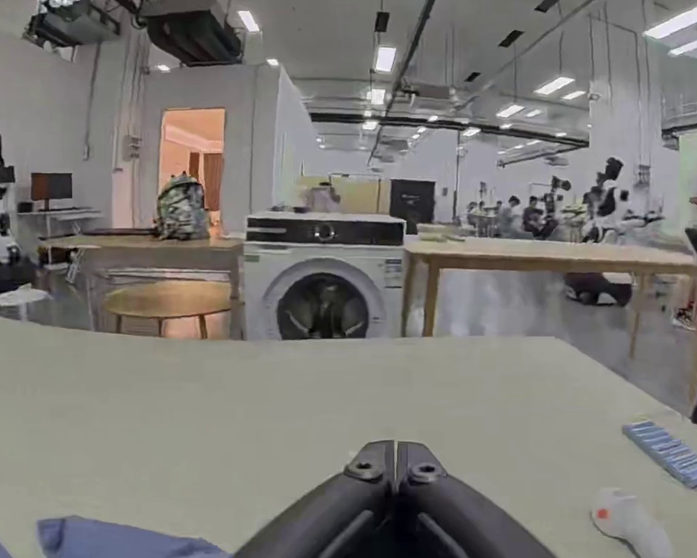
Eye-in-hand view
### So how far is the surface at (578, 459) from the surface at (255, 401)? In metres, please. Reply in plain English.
That's roughly 0.54 metres.

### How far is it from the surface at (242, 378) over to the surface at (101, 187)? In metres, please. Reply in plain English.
The distance is about 6.08 metres.

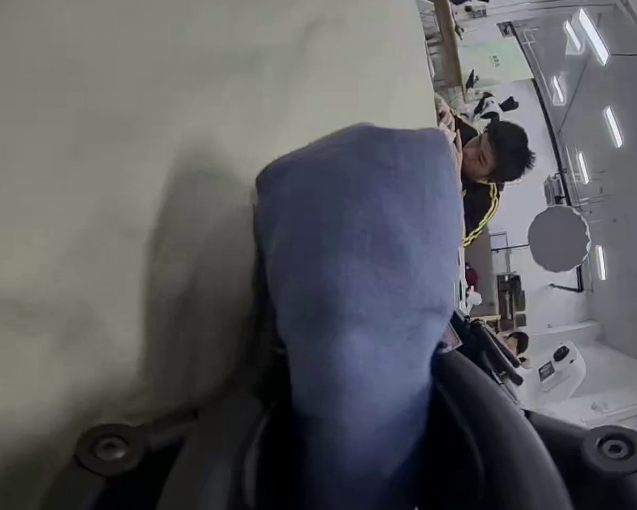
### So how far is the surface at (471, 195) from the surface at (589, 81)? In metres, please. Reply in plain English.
That's roughly 8.50 metres.

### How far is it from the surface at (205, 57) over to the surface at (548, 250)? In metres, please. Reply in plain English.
The distance is about 4.04 metres.

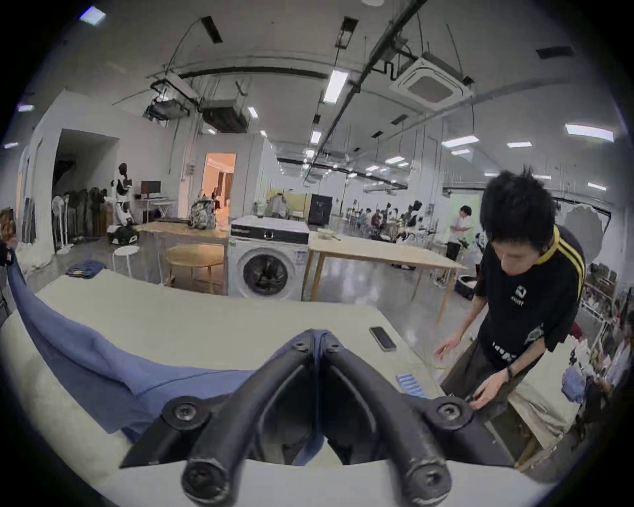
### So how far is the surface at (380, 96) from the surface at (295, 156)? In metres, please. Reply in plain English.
That's roughly 4.43 metres.

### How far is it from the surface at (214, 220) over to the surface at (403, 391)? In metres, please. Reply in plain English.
The distance is about 1.72 metres.

